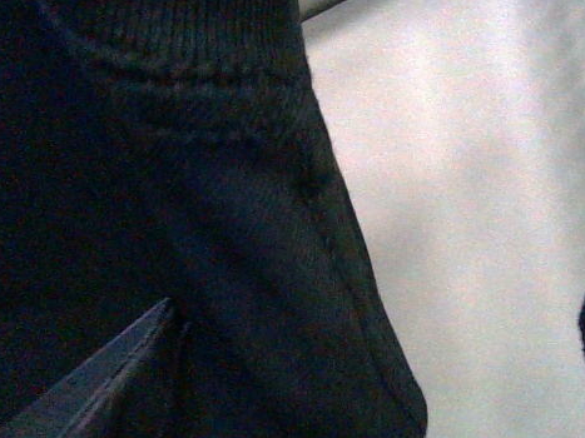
What move do the gripper fingers need, in their own frame, to reach the cloth seen at 211,167?
Options: left: 2.4 centimetres, then up: 3.8 centimetres, then back: 1.4 centimetres | left: 2.4 centimetres, then down: 3.8 centimetres, then back: 1.4 centimetres | right: 2.4 centimetres, then down: 3.8 centimetres, then back: 1.4 centimetres | right: 2.4 centimetres, then up: 3.8 centimetres, then back: 1.4 centimetres
Answer:
left: 2.4 centimetres, then up: 3.8 centimetres, then back: 1.4 centimetres
